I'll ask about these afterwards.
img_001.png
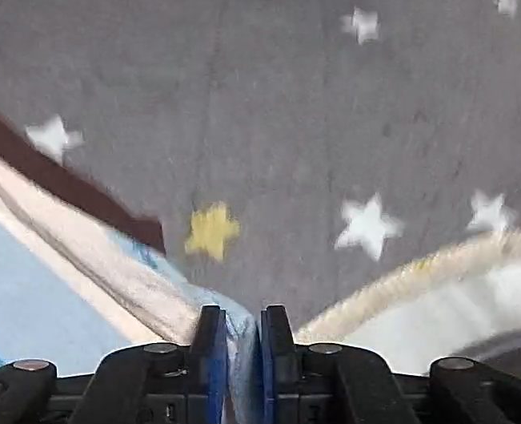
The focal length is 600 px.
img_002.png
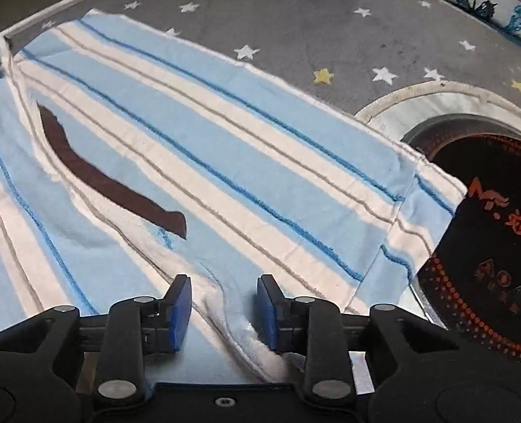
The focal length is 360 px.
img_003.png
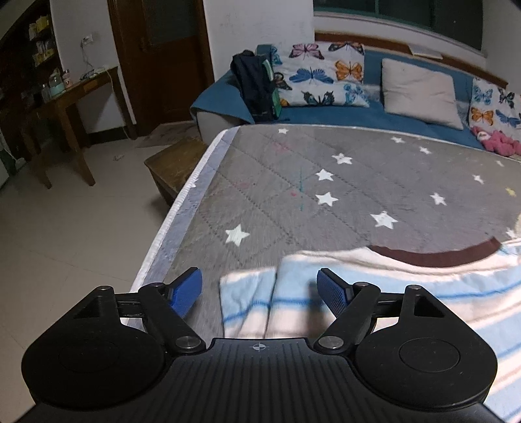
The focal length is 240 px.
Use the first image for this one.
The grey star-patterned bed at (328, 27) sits 12.4 inches from the camera.
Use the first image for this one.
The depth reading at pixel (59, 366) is 6.6 inches.
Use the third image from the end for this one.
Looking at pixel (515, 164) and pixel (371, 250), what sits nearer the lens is pixel (371, 250).
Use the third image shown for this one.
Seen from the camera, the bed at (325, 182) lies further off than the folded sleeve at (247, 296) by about 4.4 inches.
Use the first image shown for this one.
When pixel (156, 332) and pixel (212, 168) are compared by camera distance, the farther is pixel (212, 168).
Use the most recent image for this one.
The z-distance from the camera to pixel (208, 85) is 69.0 inches.
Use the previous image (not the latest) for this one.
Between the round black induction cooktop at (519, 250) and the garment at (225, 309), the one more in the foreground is the garment.
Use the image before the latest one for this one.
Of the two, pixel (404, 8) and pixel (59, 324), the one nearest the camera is pixel (59, 324).
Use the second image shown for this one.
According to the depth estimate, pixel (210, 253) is 7.0 inches from the camera.
